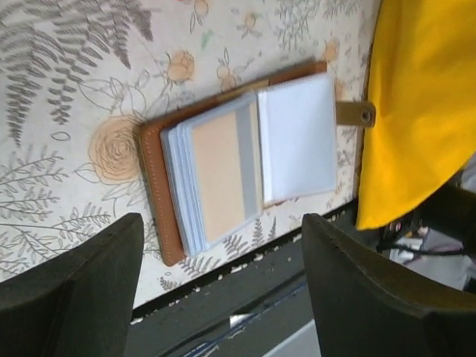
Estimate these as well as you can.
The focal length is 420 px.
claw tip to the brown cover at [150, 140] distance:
10.1 cm.
